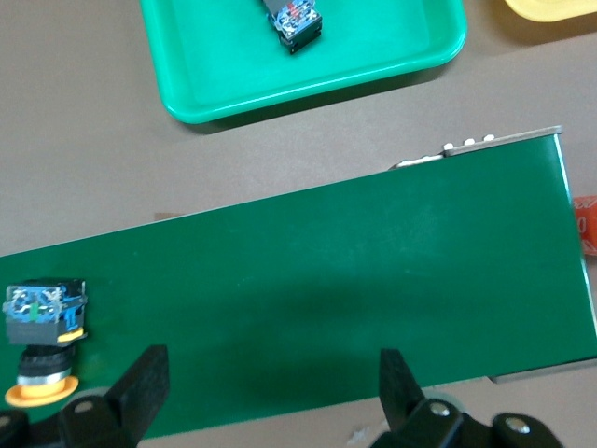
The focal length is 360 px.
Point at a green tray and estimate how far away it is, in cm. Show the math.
Pixel: (222, 64)
Endpoints: (154, 61), (446, 61)
Span in pixels = 446 − 154 = 292 px
Physical span ≈ 23.7 cm
Depth = focal length × physical span / span in pixels = 360 × 23.7 / 292 = 29.2 cm
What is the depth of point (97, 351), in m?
0.25
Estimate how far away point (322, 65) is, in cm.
31.2
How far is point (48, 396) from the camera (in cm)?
24.0
